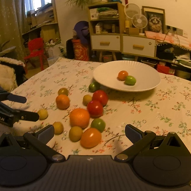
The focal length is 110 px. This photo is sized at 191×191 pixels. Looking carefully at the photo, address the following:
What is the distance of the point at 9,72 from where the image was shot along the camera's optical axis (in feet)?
1.642

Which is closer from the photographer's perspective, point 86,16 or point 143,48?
point 143,48

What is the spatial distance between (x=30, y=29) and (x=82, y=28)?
4.794ft

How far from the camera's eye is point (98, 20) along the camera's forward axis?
112.8 centimetres

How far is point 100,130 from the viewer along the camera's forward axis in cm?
19.4

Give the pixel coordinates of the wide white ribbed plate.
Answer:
[149,70]

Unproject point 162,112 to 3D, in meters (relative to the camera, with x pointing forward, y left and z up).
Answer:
(0.224, -0.160, -0.038)

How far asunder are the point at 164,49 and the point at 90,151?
1.169 meters

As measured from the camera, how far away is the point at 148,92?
0.967 ft

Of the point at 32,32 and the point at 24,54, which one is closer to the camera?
the point at 32,32

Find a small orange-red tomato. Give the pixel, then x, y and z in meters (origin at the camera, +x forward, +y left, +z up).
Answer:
(123,75), at (0.338, -0.088, 0.064)

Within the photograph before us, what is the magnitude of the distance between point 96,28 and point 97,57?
0.421 m

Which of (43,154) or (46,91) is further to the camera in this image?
(46,91)

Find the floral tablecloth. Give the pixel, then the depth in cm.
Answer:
(171,106), 23.5 cm

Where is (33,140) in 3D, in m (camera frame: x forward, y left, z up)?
(0.066, 0.046, -0.033)

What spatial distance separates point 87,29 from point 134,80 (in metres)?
1.242

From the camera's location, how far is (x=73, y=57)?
1.583 m

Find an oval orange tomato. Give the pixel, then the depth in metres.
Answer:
[90,139], 0.169 metres

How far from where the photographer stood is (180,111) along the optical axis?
214 millimetres

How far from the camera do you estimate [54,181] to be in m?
0.033

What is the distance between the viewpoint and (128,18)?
1.033 m
